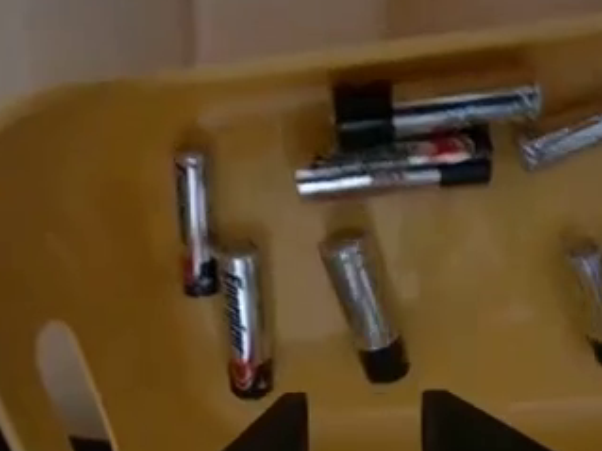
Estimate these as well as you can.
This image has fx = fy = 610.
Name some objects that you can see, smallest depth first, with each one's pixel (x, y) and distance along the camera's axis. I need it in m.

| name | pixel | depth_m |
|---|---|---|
| battery | [368, 114] | 0.146 |
| battery | [455, 159] | 0.150 |
| battery | [348, 259] | 0.173 |
| battery | [199, 263] | 0.174 |
| battery | [250, 340] | 0.182 |

